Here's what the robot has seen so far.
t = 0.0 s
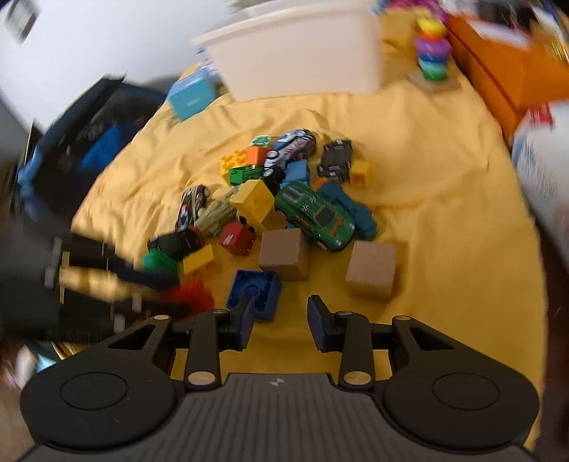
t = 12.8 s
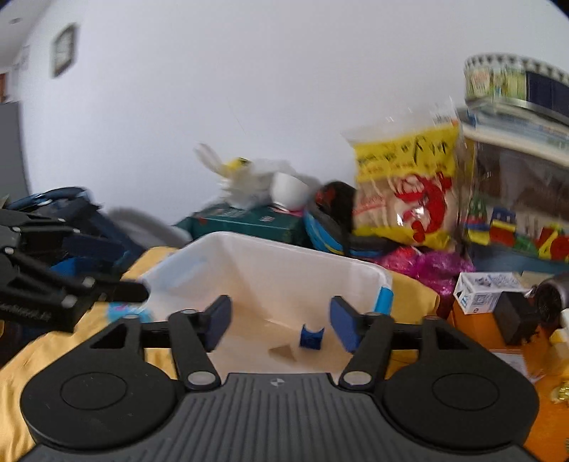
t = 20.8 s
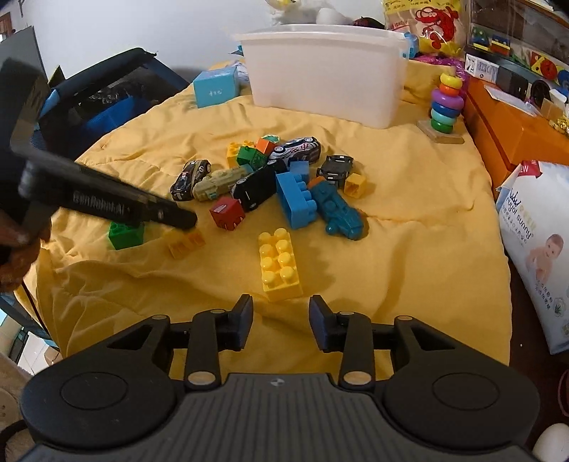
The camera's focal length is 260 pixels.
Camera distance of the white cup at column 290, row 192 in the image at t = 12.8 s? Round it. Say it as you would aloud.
Sixty-one centimetres.

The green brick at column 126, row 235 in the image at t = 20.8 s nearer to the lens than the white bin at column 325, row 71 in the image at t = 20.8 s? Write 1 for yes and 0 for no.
1

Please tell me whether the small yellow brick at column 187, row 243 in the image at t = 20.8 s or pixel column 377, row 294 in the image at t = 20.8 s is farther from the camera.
The small yellow brick at column 187, row 243 in the image at t = 20.8 s.

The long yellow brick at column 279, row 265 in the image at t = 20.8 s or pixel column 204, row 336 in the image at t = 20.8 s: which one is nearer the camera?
Pixel column 204, row 336 in the image at t = 20.8 s.

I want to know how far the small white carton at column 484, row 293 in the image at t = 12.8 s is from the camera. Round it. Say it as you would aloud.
Twenty-six centimetres.

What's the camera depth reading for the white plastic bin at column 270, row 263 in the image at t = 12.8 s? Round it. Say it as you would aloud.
Thirty-eight centimetres.

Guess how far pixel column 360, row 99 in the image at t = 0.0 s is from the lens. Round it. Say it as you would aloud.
Thirty-one centimetres.

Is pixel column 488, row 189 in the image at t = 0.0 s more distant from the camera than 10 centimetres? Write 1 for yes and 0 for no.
1

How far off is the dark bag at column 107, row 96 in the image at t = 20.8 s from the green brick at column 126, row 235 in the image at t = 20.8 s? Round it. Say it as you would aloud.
Eighty centimetres.

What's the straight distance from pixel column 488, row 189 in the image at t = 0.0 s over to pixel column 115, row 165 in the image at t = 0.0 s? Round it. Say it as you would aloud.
Fifty-six centimetres.

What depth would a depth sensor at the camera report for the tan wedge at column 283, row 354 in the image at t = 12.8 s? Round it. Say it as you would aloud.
Thirty-six centimetres.

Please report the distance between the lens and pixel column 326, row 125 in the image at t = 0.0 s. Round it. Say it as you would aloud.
Twenty-nine centimetres.

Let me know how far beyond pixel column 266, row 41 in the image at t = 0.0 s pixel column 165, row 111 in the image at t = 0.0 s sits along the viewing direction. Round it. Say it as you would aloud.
Twenty centimetres.

